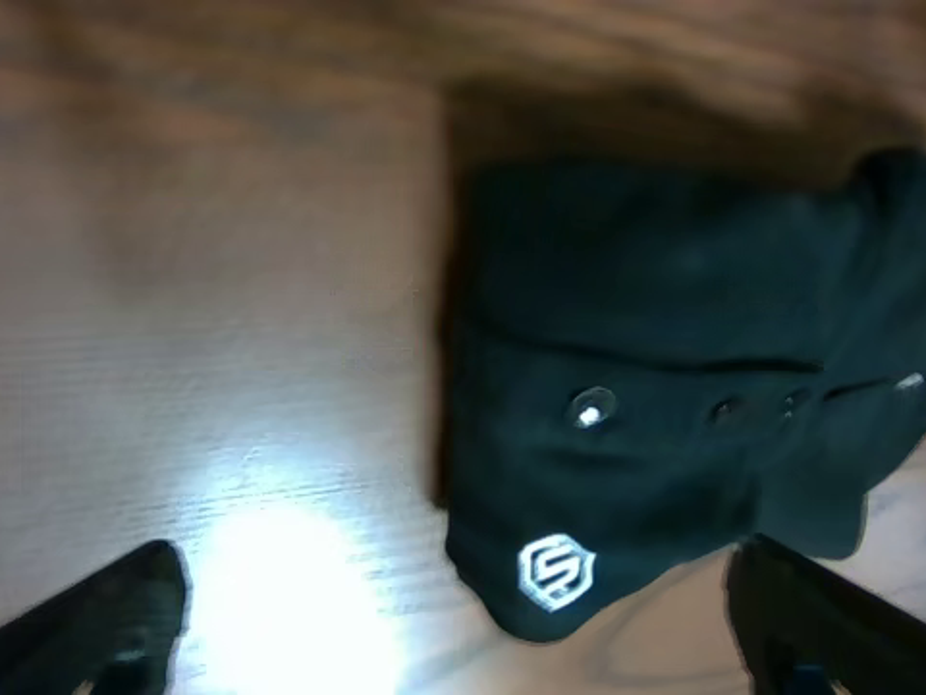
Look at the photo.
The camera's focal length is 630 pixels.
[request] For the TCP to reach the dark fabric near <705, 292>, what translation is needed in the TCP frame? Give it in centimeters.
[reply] 7.7 centimetres right, 0.3 centimetres up, 11.1 centimetres forward
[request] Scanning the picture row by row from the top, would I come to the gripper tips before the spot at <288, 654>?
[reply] yes
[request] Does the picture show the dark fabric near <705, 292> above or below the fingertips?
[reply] above
